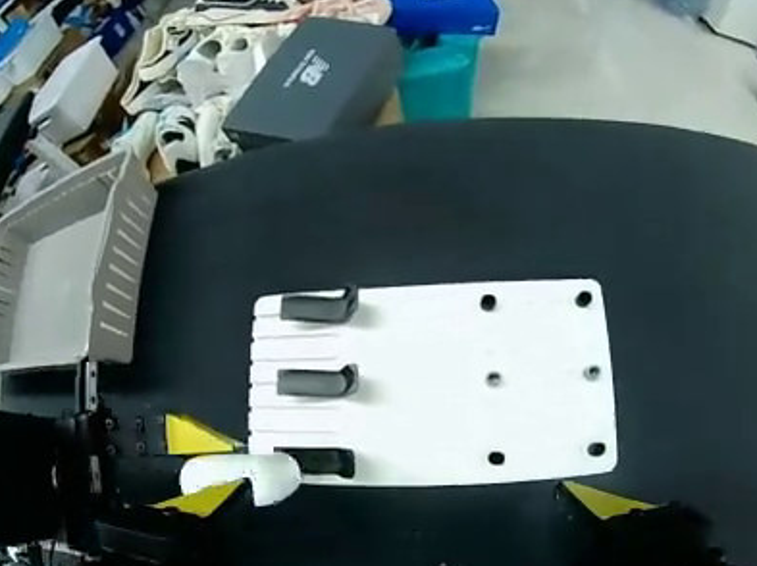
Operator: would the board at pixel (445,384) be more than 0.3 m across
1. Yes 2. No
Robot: 2
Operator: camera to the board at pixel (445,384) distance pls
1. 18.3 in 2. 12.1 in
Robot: 2
